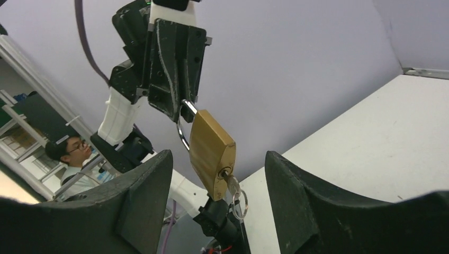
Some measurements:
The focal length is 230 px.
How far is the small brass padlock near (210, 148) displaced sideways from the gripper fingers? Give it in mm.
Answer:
Maybe 6 mm left.
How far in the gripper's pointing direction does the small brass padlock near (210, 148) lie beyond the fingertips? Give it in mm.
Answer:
Something like 23 mm.
